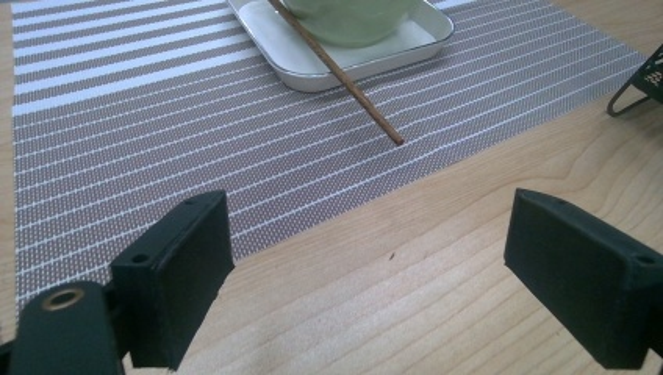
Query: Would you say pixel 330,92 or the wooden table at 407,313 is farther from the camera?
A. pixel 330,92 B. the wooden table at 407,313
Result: A. pixel 330,92
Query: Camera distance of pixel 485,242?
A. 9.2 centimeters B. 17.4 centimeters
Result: B. 17.4 centimeters
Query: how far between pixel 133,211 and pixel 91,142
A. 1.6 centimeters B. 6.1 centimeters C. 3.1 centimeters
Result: B. 6.1 centimeters
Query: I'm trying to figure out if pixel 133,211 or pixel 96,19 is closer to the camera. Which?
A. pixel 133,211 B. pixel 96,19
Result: A. pixel 133,211
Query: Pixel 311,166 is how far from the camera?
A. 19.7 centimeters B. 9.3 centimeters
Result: A. 19.7 centimeters
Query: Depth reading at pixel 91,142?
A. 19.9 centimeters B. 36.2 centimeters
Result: A. 19.9 centimeters
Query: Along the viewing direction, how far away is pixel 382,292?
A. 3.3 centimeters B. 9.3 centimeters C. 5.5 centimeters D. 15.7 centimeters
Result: D. 15.7 centimeters
